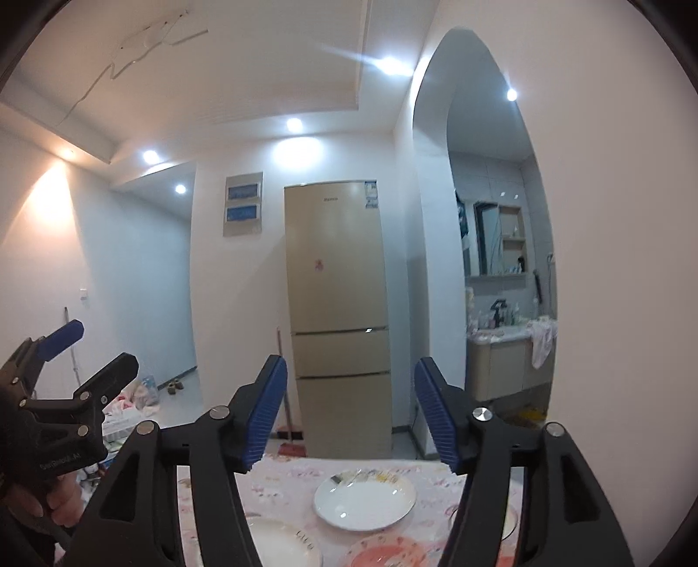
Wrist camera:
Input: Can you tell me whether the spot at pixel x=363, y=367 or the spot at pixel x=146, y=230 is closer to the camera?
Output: The spot at pixel x=363, y=367 is nearer the lens.
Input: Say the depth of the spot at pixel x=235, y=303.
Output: 1.87 m, roughly.
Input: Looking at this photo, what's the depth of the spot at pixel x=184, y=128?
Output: It's about 1.55 m away.
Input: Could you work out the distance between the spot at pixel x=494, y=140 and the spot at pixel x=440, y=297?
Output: ~1.44 m
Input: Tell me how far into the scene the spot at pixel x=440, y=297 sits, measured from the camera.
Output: Maybe 1.48 m.
